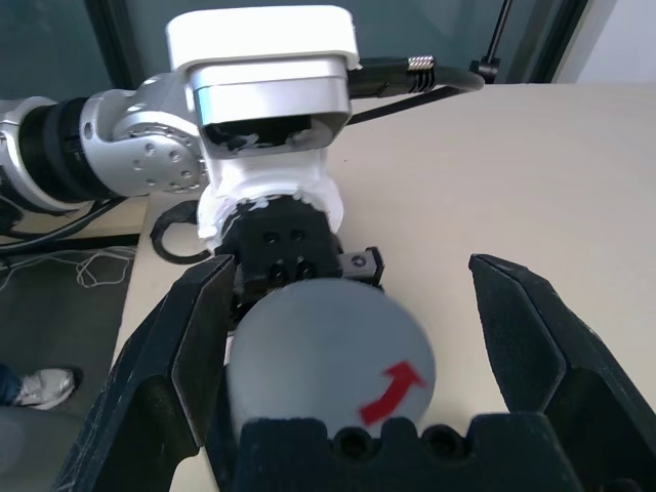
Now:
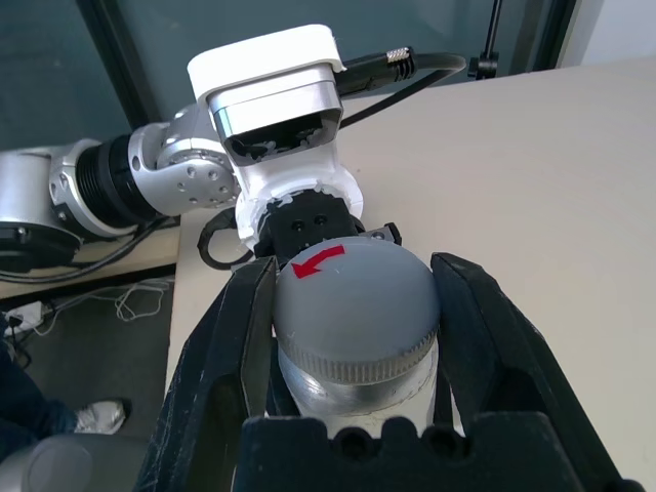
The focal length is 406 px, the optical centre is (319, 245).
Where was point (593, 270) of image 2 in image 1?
[568, 295]
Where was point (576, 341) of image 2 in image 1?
hidden
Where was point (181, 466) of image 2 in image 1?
on the gripper
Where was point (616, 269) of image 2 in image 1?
[590, 297]
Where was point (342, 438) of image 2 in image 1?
on the gripper
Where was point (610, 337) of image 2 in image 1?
hidden
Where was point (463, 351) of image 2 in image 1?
on the gripper
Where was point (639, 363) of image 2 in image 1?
hidden
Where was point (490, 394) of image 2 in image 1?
on the gripper
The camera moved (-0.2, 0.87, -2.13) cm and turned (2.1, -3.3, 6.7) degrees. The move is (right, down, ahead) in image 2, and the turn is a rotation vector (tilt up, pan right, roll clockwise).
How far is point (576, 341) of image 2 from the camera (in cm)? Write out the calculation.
Same point in image 1: hidden, so can't triangulate
Depth by eye ≈ 33.5 cm
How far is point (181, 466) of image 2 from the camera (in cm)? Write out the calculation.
Same point in image 1: it moves with the camera, so can't triangulate
Depth by eye ≈ 6.2 cm
